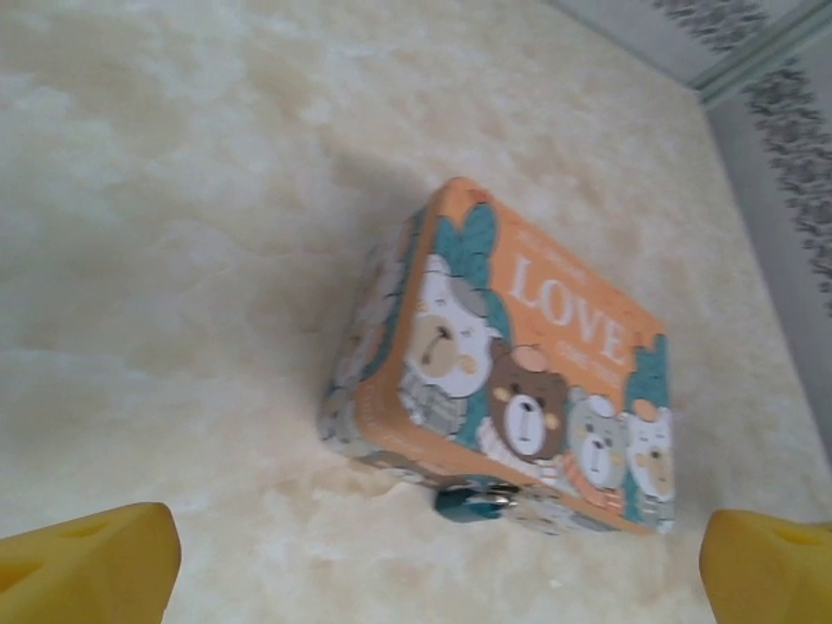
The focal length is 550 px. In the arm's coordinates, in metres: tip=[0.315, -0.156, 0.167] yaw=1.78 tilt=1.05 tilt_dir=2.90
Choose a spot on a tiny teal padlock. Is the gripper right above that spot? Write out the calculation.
Tiny teal padlock: at (472, 499)
Going straight down, the gripper lands at: (187, 564)
Offset right in the picture ≈ 0.116 m
Offset up in the picture ≈ 0.033 m
Picture right, in the arm's axes = (cos(yaw), sin(yaw)) = (cos(1.78), sin(1.78)) = (-0.208, 0.978)
Picture up, in the arm's axes = (-sin(yaw), cos(yaw)) = (-0.978, -0.208)
Move = offset right × picture right + offset up × picture up = 0.116 × (-0.208, 0.978) + 0.033 × (-0.978, -0.208) = (-0.056, 0.107) m
Goal = tip + move = (0.315, -0.156) + (-0.056, 0.107) = (0.259, -0.049) m
Distance to move = √((-0.056)² + 0.107²) = 0.121 m
Lined up (within 0.02 m)? 0.121 ≥ 0.02, so no
